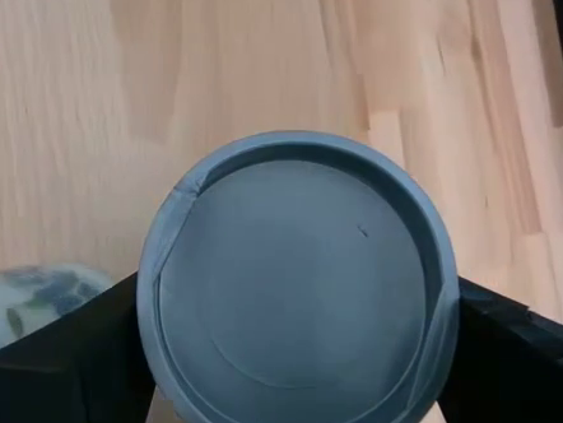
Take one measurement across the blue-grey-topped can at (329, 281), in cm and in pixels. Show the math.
Actual size ≈ 6.6 cm
Edges: (139, 281), (456, 281)
Size in pixels = 456 - 139 = 317 px
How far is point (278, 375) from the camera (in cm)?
9.7
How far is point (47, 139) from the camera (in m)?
0.165
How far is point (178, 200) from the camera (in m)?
0.095
